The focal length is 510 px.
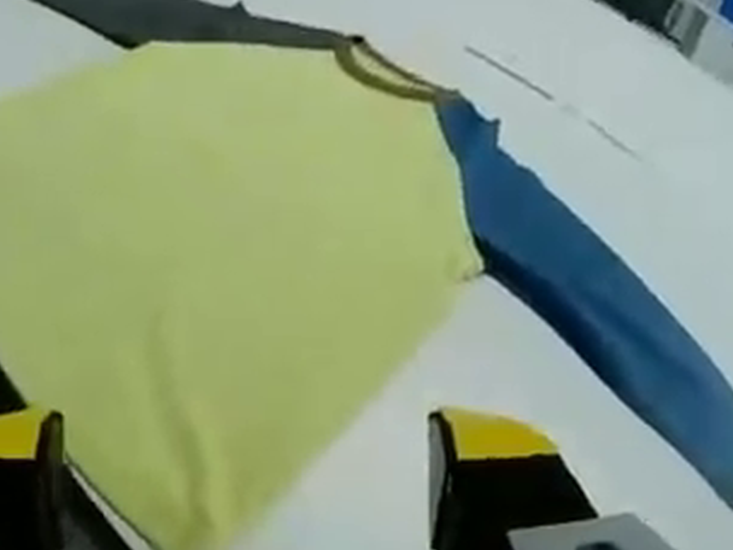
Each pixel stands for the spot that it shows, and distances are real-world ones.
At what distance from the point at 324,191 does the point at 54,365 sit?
208 millimetres

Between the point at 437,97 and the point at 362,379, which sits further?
the point at 437,97

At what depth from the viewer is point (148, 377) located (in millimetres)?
235

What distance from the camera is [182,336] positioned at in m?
0.25

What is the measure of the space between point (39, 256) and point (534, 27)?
71.8 cm

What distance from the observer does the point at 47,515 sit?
6.8 centimetres

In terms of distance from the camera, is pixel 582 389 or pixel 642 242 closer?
pixel 582 389

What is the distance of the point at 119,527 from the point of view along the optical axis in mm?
189

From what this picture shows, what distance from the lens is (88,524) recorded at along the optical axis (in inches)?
7.55

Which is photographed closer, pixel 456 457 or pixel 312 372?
pixel 456 457

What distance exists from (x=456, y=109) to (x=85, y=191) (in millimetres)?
327

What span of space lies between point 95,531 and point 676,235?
51.2cm

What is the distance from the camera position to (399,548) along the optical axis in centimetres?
21.8

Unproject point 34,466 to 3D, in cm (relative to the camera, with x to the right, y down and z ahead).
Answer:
(-5.6, 3.7, 7.2)

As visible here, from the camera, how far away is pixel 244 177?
33.7 cm

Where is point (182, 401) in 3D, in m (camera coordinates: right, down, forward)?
(-0.086, 0.064, 0.232)

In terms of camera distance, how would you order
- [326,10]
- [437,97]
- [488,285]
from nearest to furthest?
[488,285], [437,97], [326,10]

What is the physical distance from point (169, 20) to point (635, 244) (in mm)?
506

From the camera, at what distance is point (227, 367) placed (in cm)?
25.1

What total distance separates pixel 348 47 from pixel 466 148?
17.9 cm

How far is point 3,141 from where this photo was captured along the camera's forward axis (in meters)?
0.30

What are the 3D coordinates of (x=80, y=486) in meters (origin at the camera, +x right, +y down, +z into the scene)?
(-0.124, 0.104, 0.196)

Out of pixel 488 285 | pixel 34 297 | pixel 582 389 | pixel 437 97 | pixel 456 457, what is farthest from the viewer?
pixel 437 97
